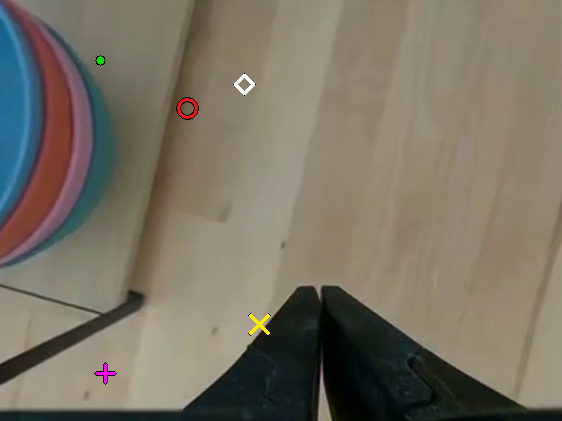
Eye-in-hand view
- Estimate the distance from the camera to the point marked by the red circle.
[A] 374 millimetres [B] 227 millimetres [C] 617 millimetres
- A
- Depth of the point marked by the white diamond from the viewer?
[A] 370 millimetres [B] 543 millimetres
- A
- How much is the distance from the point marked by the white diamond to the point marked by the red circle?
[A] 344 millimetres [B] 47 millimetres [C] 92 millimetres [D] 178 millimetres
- B
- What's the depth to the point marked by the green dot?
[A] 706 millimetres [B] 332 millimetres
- B
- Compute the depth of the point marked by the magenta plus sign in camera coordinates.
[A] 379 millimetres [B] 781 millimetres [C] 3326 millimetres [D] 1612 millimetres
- A
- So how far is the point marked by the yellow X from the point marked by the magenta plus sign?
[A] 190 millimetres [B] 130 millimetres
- B
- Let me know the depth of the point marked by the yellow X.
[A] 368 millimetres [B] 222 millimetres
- A
